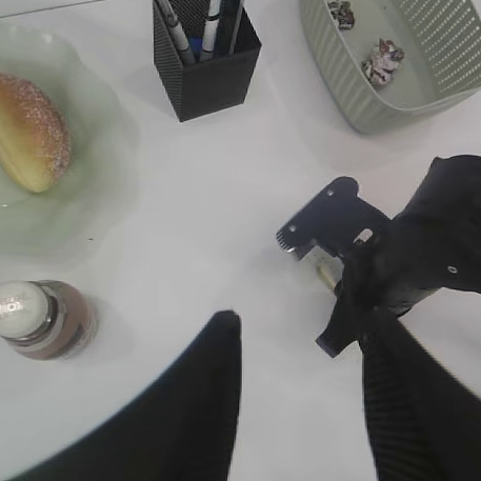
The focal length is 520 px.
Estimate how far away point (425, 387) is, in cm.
8.4
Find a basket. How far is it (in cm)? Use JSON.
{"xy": [420, 93], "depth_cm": 61.5}
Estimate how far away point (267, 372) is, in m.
0.48
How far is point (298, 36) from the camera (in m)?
0.59
